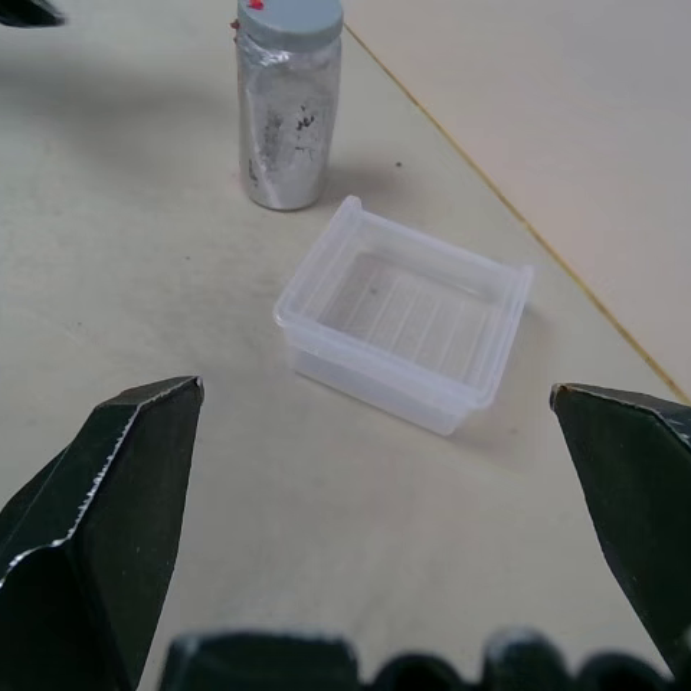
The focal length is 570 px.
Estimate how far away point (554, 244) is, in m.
0.36
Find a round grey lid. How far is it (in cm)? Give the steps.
Position in the image: (285, 25)
Endpoints: (241, 25), (341, 25)
Apparent span = 341 − 241 = 100 px
True span ≈ 4.8 cm
Depth = focal length × true span ÷ apparent span = 570 × 4.8 ÷ 100 = 27.4 cm
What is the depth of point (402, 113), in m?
0.42
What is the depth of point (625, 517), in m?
0.08
